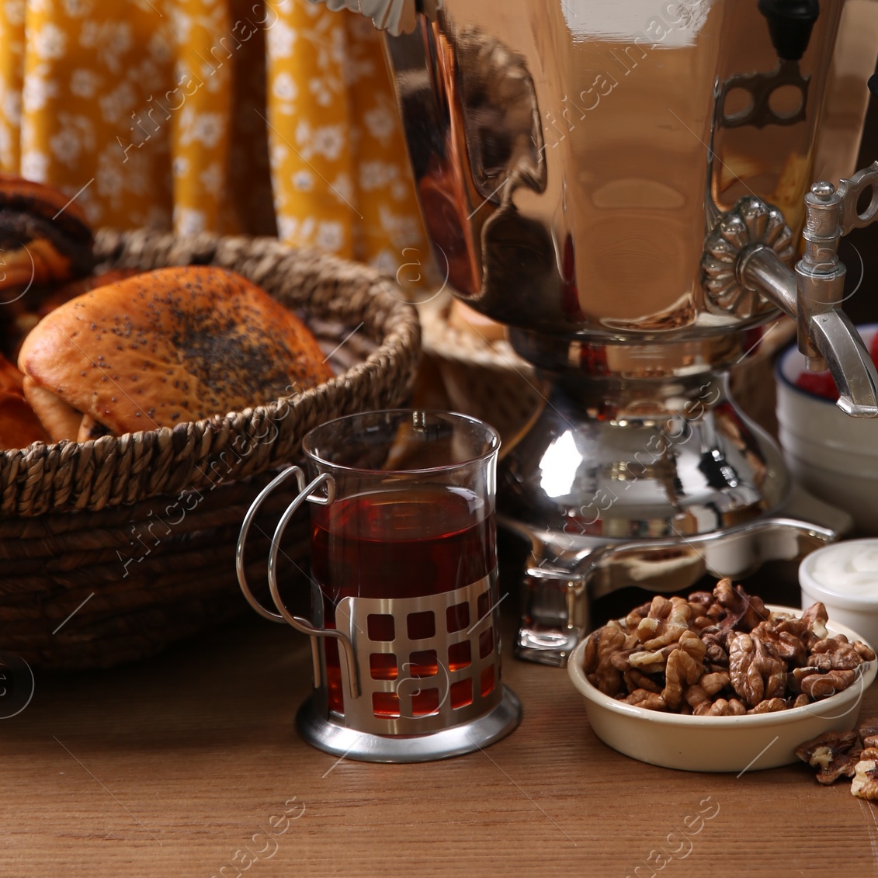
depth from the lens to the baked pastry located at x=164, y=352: 941 mm
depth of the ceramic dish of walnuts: 883 mm
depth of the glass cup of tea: 888 mm
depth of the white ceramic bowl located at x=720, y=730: 872 mm
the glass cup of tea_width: 81 mm
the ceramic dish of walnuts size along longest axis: 96 mm
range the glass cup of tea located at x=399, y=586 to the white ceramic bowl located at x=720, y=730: 111 mm
